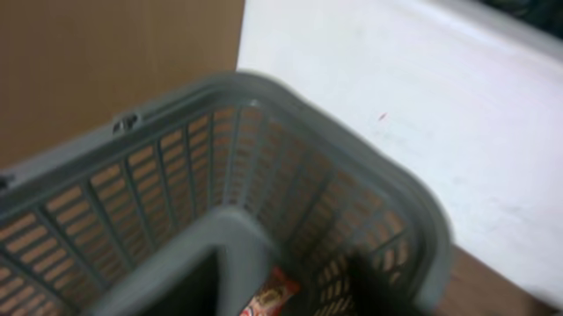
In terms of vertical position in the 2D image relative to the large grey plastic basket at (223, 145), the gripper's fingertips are further down.
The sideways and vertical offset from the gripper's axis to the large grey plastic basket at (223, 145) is 80mm to the left and 80mm down.
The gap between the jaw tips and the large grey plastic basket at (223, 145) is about 302mm.
